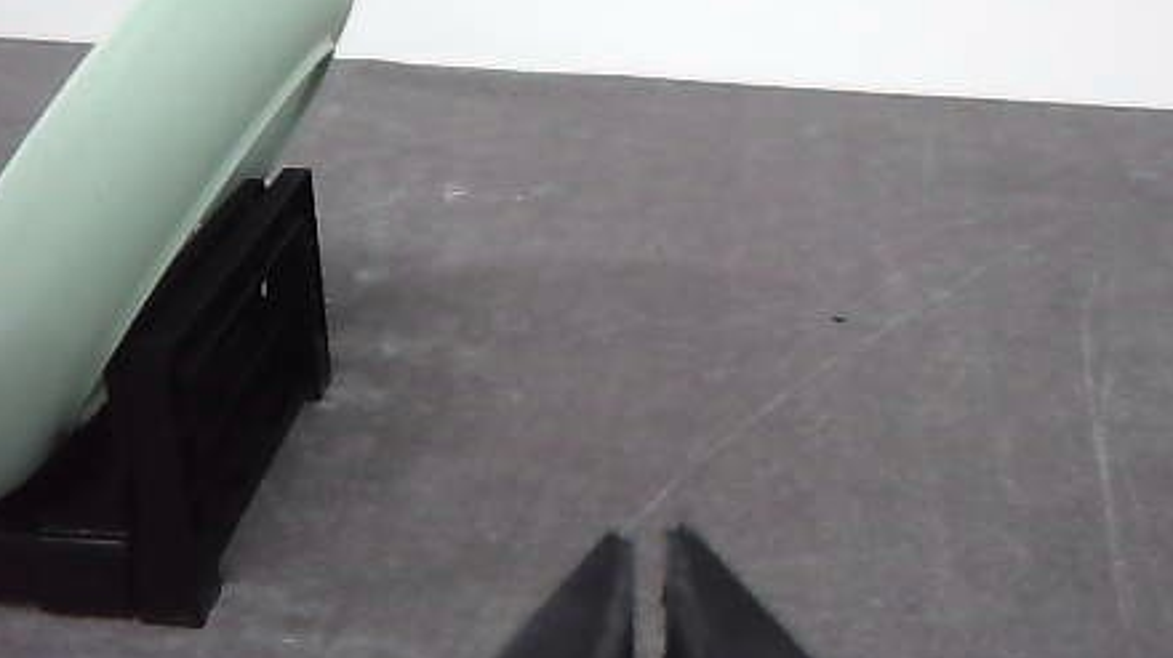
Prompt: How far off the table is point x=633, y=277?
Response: approx. 0.0 cm

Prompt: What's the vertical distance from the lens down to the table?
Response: approx. 22.4 cm

